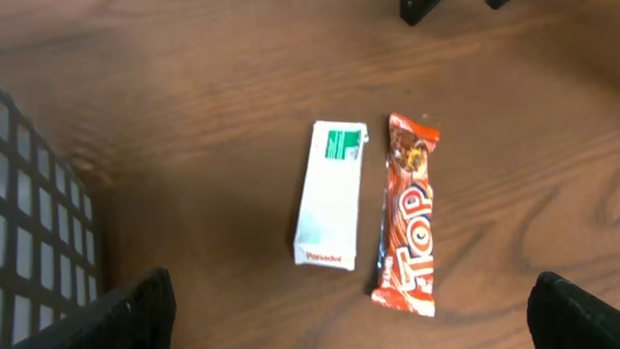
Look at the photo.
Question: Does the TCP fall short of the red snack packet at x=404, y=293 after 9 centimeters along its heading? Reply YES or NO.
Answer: YES.

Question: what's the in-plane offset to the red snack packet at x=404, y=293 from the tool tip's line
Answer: 4.3 centimeters right, then 18.0 centimeters down.

